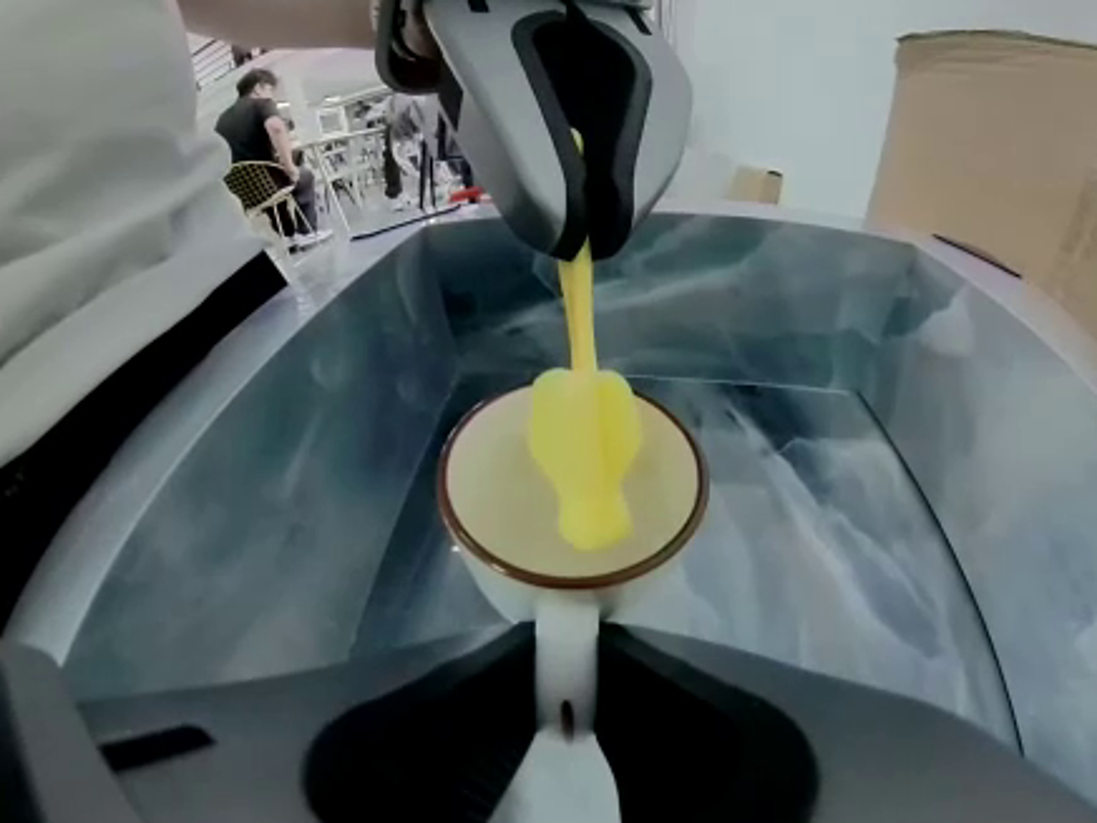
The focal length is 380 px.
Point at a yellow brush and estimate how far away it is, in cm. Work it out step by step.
Location: (579, 456)
Opposite edges: (534, 400), (635, 400)
Span in the image = 635 - 534 = 101 px
True span ≈ 3.3 cm
Depth = focal length × true span / span in the image = 380 × 3.3 / 101 = 12.4 cm
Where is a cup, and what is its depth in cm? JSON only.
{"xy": [491, 524], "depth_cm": 10.9}
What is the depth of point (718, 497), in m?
0.219
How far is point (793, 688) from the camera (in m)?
0.058
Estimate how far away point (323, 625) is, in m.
0.135
